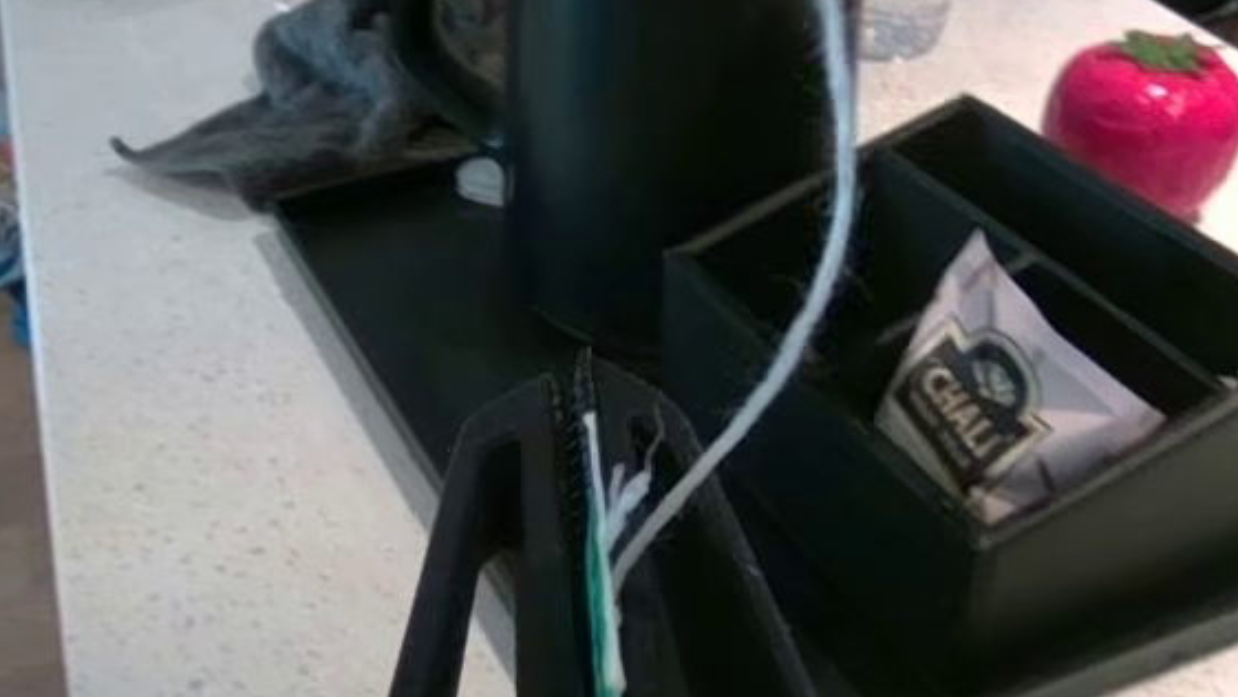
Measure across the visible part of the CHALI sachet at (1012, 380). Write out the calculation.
Physical size ≈ 4.7 cm
Opposite edges: (934, 457), (1060, 334)
Size in the image = sqrt((1060 - 934)^2 + (457 - 334)^2) = 176 px
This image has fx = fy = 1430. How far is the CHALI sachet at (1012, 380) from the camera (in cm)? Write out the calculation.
Depth = focal length * physical size / size in the image = 1430 * 4.7 / 176 = 38.2 cm
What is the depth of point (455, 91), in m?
0.57
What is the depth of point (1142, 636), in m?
0.41
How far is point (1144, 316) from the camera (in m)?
0.43
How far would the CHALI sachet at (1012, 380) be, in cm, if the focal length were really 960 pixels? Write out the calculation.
Depth = focal length * physical size / size in the image = 960 * 4.7 / 176 = 25.6 cm
